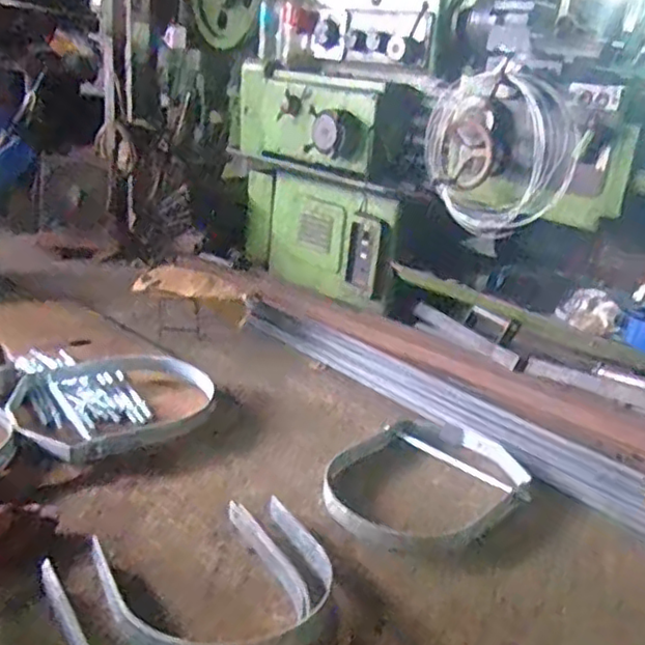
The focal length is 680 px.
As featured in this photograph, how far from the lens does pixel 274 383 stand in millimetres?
2331

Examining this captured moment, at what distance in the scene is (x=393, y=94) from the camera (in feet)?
7.518

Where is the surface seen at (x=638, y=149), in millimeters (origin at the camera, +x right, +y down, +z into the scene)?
(810, -443, 1734)

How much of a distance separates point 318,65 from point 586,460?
1.814m

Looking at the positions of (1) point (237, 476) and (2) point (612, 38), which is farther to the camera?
(2) point (612, 38)

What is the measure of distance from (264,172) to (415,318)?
961 mm

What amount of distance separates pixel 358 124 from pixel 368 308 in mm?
688

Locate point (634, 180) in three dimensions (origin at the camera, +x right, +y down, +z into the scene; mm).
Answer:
(829, -377, 1800)

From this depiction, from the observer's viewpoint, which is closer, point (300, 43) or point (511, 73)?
point (511, 73)

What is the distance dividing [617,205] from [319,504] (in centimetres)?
113.3

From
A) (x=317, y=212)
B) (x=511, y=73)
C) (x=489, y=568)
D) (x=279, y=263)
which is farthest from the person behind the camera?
(x=279, y=263)

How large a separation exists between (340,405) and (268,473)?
0.483m

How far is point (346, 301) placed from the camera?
2697mm

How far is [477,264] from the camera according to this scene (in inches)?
100.93

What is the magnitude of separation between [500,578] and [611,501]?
1.835 feet

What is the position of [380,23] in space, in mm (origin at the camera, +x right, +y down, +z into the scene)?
(214, -1115, 2517)

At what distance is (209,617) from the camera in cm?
120.6

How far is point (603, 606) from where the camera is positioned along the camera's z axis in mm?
1338

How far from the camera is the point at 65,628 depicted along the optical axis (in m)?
1.094

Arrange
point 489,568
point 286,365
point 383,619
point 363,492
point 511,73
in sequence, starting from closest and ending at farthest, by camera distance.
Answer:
point 383,619 → point 489,568 → point 363,492 → point 511,73 → point 286,365

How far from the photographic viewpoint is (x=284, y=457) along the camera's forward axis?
1.678 meters

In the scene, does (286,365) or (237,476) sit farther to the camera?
(286,365)

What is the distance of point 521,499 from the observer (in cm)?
159.3
